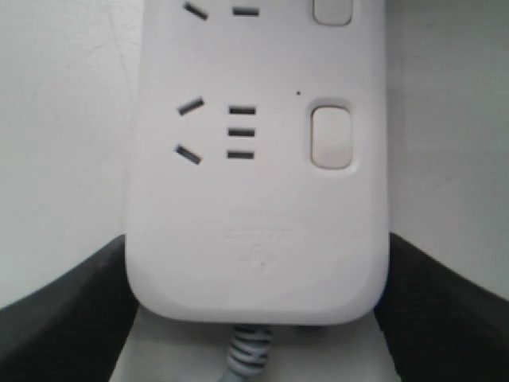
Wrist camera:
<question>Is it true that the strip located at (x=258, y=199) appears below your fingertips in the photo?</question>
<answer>No</answer>
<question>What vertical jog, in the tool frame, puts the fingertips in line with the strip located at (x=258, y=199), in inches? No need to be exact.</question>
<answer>Up: 1 in</answer>
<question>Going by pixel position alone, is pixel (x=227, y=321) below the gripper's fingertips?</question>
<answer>Yes</answer>
